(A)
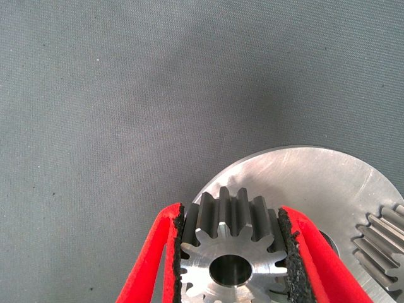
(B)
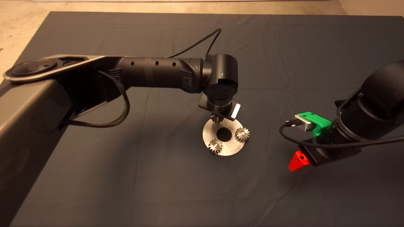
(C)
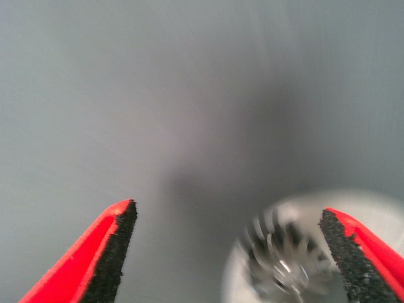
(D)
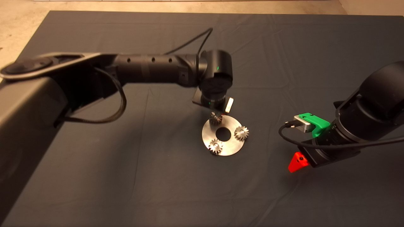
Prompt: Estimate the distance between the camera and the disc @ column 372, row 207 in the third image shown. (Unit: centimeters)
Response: 15.1 cm.

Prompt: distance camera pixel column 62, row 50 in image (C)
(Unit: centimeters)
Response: 14.2 cm.

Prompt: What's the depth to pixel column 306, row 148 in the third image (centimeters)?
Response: 14.8 cm.

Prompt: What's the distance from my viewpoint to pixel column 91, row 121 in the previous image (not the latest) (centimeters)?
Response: 15.0 cm.

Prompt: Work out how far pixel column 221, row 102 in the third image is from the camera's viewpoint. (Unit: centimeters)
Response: 14.5 cm.

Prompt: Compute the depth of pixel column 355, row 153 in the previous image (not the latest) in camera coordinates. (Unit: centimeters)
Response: 14.7 cm.

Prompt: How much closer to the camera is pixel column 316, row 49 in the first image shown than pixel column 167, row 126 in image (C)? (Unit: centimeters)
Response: 3.2 cm.

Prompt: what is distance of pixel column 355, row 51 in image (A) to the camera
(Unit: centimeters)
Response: 11.7 cm.

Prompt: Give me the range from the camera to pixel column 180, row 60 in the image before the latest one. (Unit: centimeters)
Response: 14.1 cm.

